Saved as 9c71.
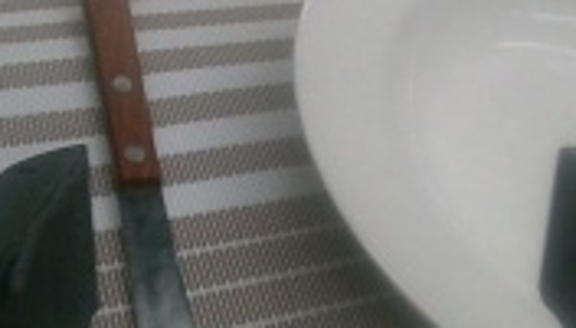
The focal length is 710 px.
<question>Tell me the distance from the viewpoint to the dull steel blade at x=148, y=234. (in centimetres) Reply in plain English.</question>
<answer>The z-distance from the camera to the dull steel blade at x=148, y=234 is 20.1 cm.</answer>
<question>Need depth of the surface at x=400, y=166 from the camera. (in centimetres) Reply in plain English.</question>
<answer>Looking through the camera, the surface at x=400, y=166 is about 20.7 cm away.</answer>
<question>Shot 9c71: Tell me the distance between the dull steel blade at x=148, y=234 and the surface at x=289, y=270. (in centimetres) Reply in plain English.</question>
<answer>The vector from the dull steel blade at x=148, y=234 to the surface at x=289, y=270 has a length of 4.2 cm.</answer>
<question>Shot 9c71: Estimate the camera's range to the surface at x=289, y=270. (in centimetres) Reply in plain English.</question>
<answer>The surface at x=289, y=270 lies at roughly 20.9 cm from the camera.</answer>
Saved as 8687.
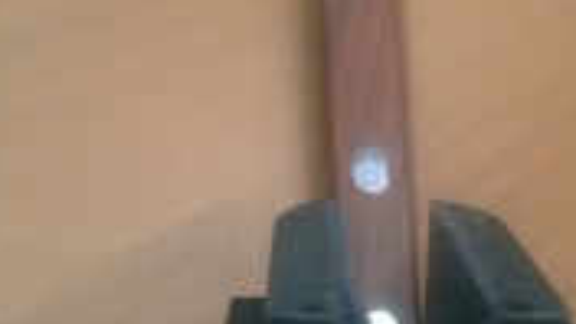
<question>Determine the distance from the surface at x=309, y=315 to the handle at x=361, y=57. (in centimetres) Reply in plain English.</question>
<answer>Measured in 3D, the distance from the surface at x=309, y=315 to the handle at x=361, y=57 is 5.4 cm.</answer>
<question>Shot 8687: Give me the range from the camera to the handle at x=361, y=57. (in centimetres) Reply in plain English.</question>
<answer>Measured from the camera, the handle at x=361, y=57 is 11.7 cm away.</answer>
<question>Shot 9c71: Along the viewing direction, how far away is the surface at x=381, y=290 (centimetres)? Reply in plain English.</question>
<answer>In camera coordinates, the surface at x=381, y=290 has a depth of 21.2 cm.</answer>
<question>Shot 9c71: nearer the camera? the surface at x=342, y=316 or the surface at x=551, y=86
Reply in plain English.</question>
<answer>From the camera's viewpoint, the closer of the surface at x=342, y=316 and the surface at x=551, y=86 is the surface at x=342, y=316.</answer>
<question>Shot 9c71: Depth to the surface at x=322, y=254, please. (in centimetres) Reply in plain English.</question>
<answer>The surface at x=322, y=254 lies at roughly 21.5 cm from the camera.</answer>
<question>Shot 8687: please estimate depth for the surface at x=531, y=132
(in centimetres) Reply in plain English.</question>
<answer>From the lens, the surface at x=531, y=132 is about 15.3 cm away.</answer>
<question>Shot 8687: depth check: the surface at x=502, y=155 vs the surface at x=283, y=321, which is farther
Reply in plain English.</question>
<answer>Comparing the surface at x=502, y=155 with the surface at x=283, y=321, the object at greater depth is the surface at x=502, y=155.</answer>
